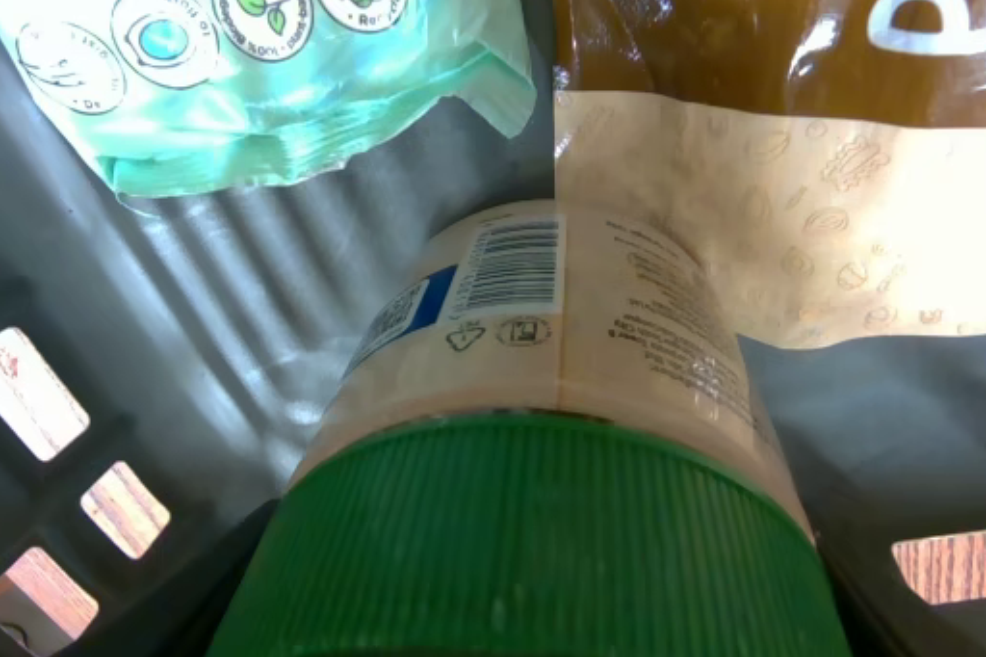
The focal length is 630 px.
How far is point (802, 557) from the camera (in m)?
0.06
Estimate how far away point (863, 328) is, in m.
0.11
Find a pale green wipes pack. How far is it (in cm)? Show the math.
Pixel: (218, 76)
Edges: (27, 81), (530, 81)
Size in pixels = 530 - 27 = 503 px
Physical size: about 7.4 cm
Depth = focal length * physical size / size in pixels = 630 * 7.4 / 503 = 9.3 cm
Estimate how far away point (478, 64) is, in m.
0.09
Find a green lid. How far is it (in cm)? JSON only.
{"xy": [505, 534], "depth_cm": 5.2}
